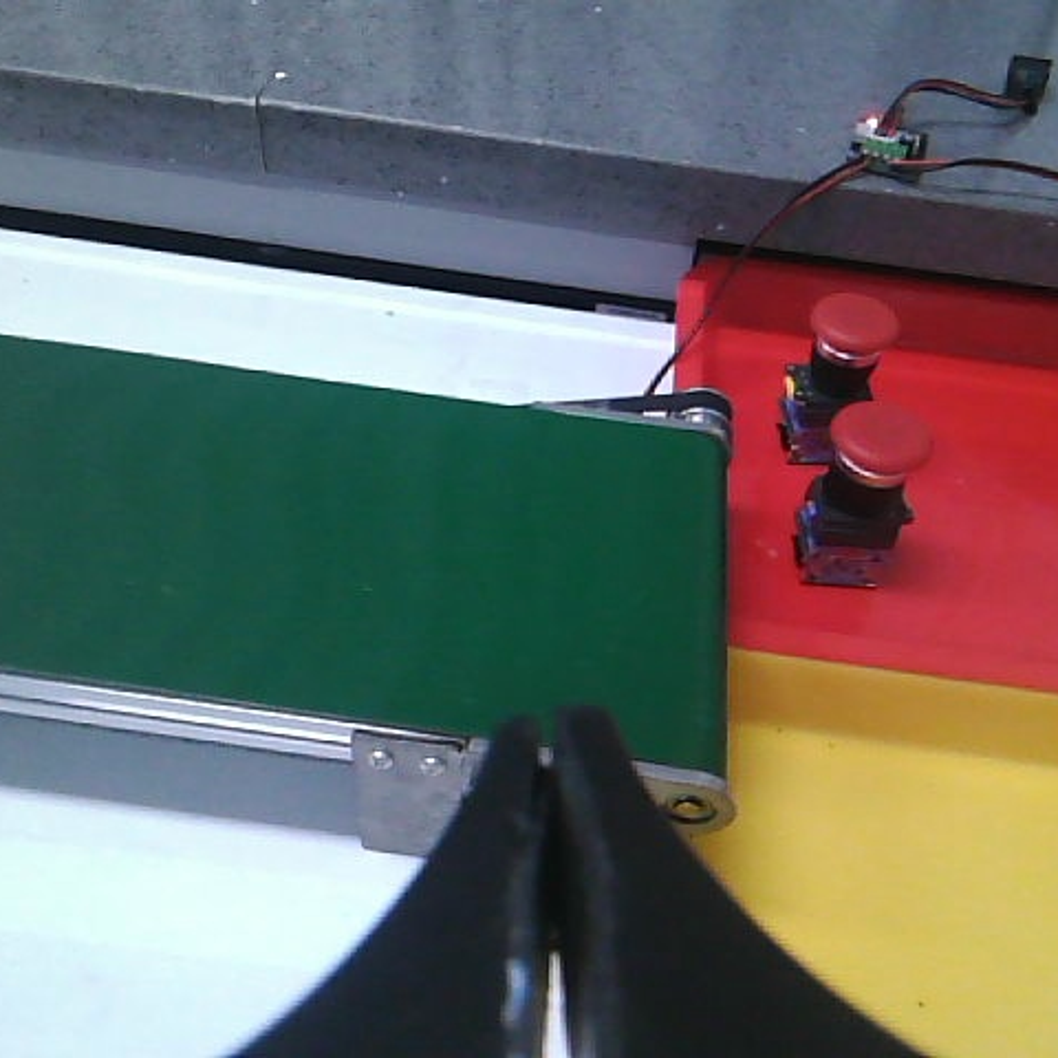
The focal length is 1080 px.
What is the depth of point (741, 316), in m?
0.574
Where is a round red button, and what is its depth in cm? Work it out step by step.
Pixel: (849, 320)
Opposite edges: (812, 324), (898, 324)
Apparent size = 898 − 812 = 86 px
Real size ≈ 3.6 cm
Depth = focal length × real size / apparent size = 1080 × 3.6 / 86 = 45.2 cm
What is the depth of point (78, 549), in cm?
35.6
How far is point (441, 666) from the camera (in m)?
0.336
